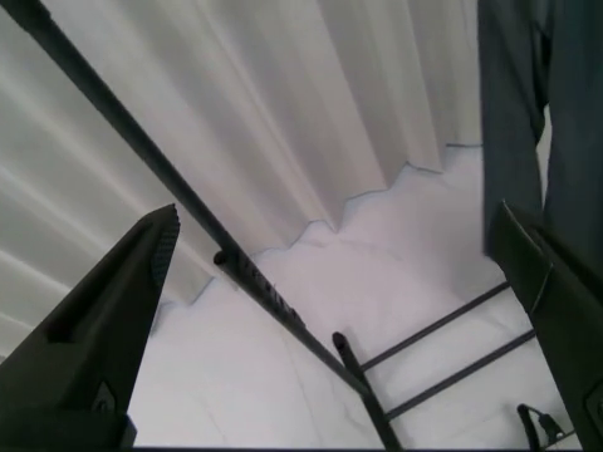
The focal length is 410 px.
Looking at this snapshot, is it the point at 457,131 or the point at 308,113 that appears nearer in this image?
the point at 308,113

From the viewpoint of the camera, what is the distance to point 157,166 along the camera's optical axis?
0.43 m

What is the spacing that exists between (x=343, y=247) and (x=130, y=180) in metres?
0.70

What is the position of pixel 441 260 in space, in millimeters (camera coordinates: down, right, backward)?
(104, 420, -1226)

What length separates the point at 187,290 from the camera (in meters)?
1.45

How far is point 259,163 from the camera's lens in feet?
4.05

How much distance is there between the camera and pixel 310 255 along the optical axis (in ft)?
4.66

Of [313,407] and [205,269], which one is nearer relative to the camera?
[313,407]

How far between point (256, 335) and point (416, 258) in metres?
0.56

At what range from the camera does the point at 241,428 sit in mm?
1154

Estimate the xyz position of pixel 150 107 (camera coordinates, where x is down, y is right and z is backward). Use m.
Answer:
(-0.293, -0.373, -1.007)

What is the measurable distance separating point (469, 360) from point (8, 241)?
1.23 m

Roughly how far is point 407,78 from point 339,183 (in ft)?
1.33

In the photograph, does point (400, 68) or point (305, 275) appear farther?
point (305, 275)

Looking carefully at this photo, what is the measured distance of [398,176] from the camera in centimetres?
146.2

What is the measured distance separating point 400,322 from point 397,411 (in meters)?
0.24

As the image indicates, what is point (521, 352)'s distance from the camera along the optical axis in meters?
1.00

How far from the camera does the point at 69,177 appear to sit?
104.0 cm

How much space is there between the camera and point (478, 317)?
1.09 meters

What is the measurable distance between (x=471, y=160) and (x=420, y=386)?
0.79m

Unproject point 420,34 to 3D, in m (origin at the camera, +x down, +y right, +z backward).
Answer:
(-0.512, 0.317, -1.088)
